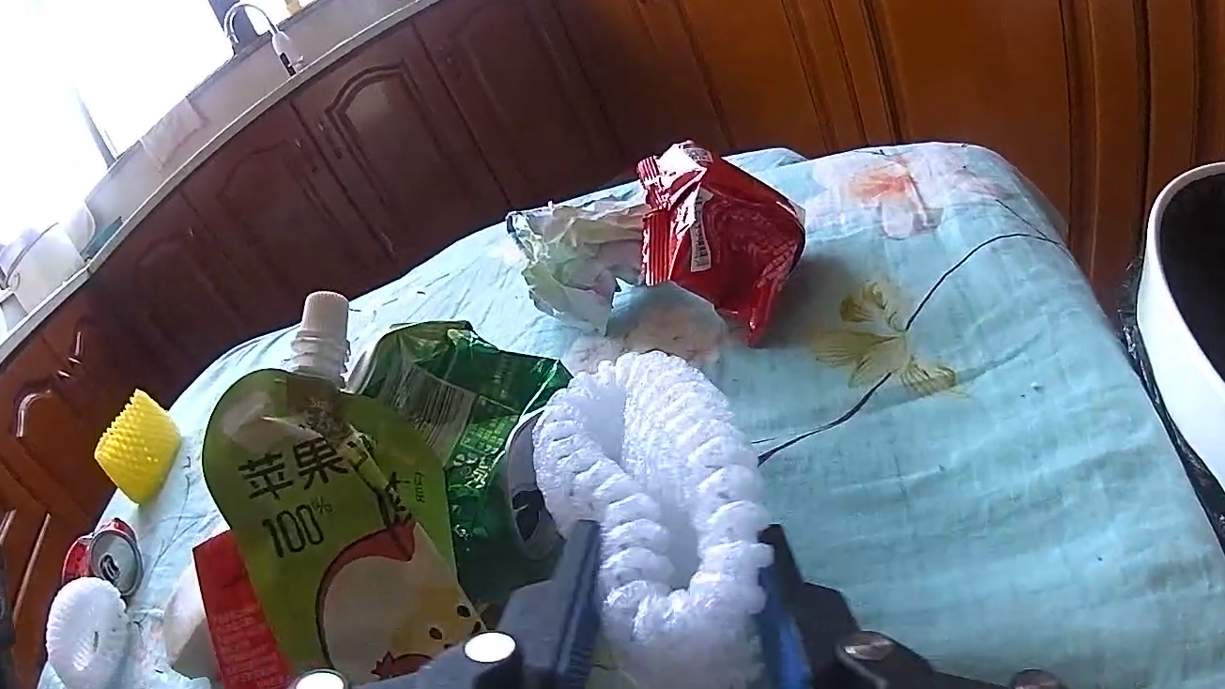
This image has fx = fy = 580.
Operator: Does the left side of the frame lie nearer to the green juice pouch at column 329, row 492 than the right side does?
Robot: Yes.
Operator: Of left or right, which half of the picture lacks the green juice pouch?
Robot: Right.
Operator: Which side of the image, left or right, is farther from the teal floral cloth at column 949, row 420?
Robot: Left.
Operator: If I add a logo on one half, which half makes it overlap the part of the teal floral cloth at column 949, row 420, right or left?
Robot: Right.
